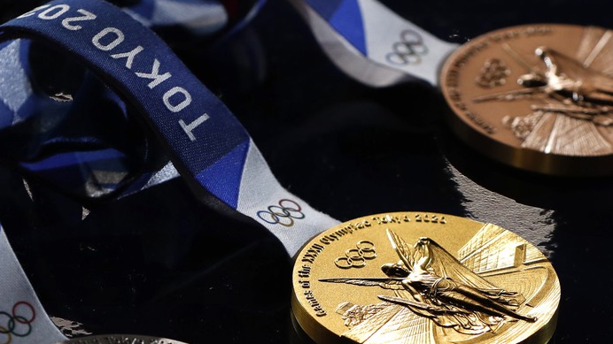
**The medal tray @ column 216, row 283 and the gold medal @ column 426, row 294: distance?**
About 0.074 m

